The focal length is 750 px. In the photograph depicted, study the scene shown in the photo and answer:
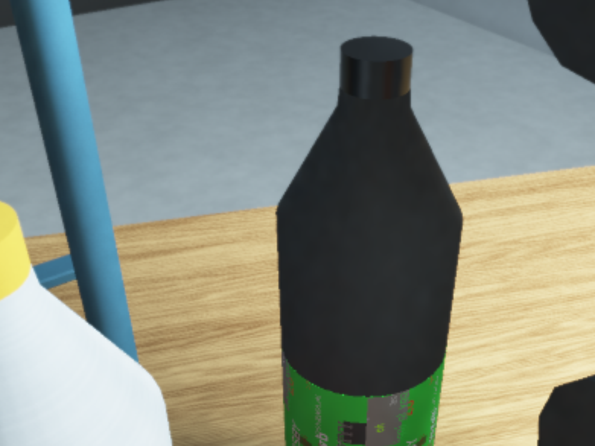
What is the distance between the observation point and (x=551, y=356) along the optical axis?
1.966ft

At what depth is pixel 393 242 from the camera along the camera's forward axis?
1.030 feet

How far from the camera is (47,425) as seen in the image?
0.21m

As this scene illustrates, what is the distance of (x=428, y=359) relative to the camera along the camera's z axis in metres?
0.36

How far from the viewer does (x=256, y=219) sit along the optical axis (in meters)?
0.79

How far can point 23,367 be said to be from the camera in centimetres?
20.3

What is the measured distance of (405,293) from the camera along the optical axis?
12.76 inches

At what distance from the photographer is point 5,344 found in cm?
20.1
